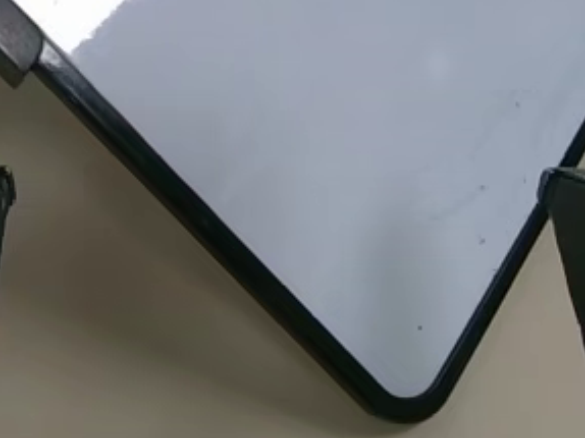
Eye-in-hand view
Out of point (374, 426) and point (96, 25), which one is the farther away? -> point (374, 426)
Where along the depth axis is point (520, 121), counting from the camera? -> about 7.3 inches
Give the 3D distance separating point (235, 223) and point (374, 426). -> about 2.0 inches
Could you estimate how far point (94, 29) is from the camera? -> about 5.4 inches
How far does the camera sit from point (235, 223)? -> about 5.8 inches
Tell me how far it is between point (520, 121) and point (96, 25). -> about 3.9 inches
Depth estimate for point (306, 359), please. -> about 6.8 inches
how far point (137, 137) from point (94, 29) -> about 0.8 inches
